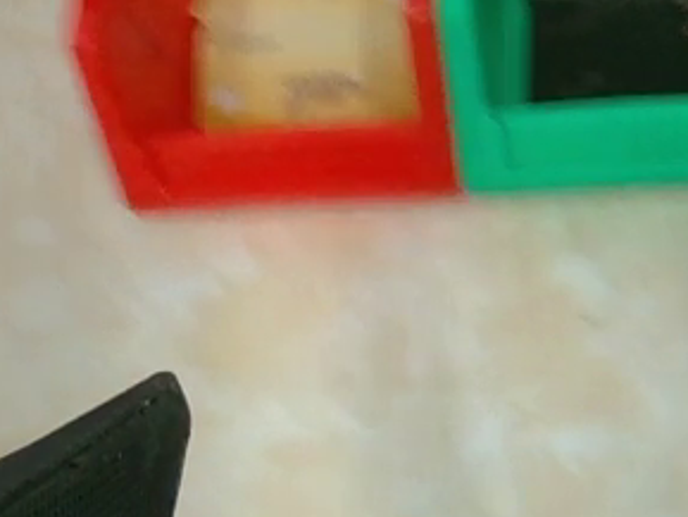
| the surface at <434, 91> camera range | 33 centimetres |
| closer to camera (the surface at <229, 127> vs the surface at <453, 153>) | The surface at <453, 153> |
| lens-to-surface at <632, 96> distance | 36 centimetres |
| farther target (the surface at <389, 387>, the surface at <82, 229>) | The surface at <82, 229> |
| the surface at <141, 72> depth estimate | 37 centimetres |
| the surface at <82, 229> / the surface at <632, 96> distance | 22 centimetres |
